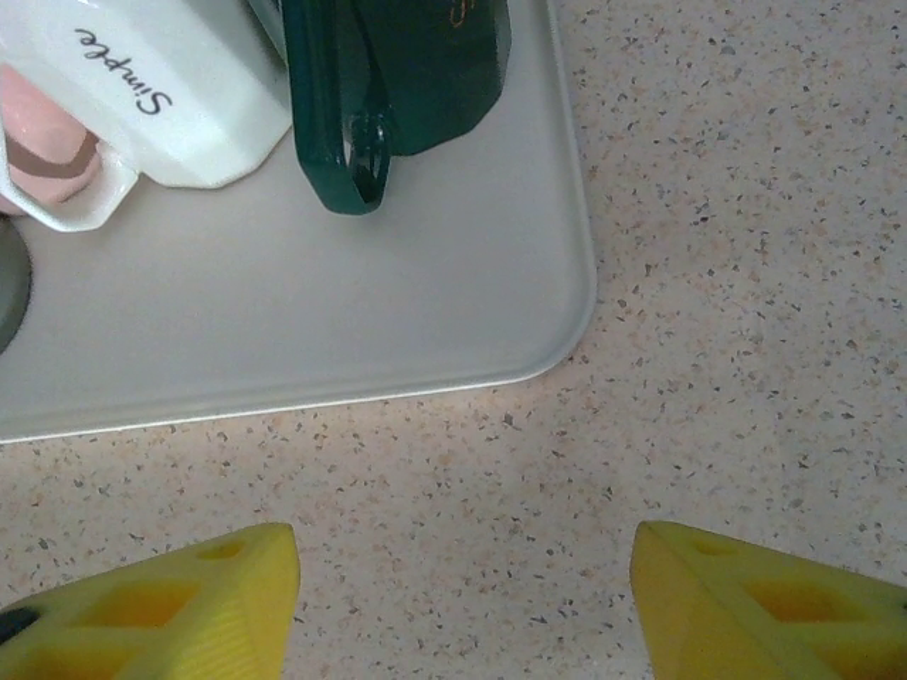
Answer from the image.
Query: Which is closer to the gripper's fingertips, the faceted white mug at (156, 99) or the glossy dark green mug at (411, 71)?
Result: glossy dark green mug
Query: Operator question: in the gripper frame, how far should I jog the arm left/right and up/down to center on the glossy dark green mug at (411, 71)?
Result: left: 16 mm, up: 73 mm
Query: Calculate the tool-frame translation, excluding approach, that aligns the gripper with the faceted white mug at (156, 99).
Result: left: 98 mm, up: 65 mm
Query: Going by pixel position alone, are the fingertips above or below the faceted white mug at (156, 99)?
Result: below
